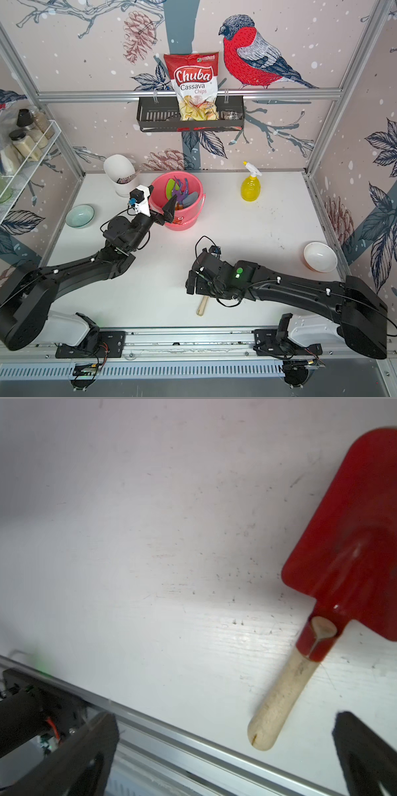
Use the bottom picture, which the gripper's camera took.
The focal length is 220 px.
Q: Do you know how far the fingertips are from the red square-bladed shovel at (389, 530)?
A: 113 mm
